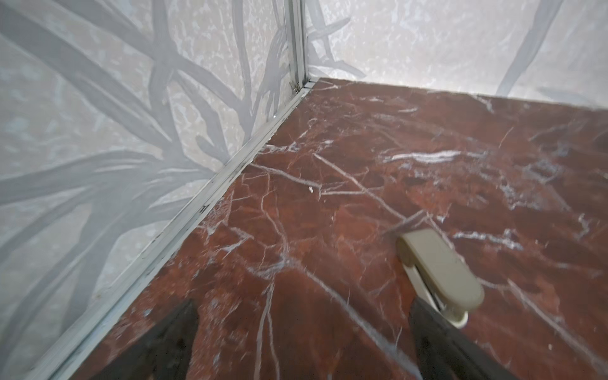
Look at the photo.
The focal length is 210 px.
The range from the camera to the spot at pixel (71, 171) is 197 mm.
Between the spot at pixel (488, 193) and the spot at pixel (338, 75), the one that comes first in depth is the spot at pixel (488, 193).
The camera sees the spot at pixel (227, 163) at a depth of 375 mm.
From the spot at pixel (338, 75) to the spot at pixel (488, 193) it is 366 mm.
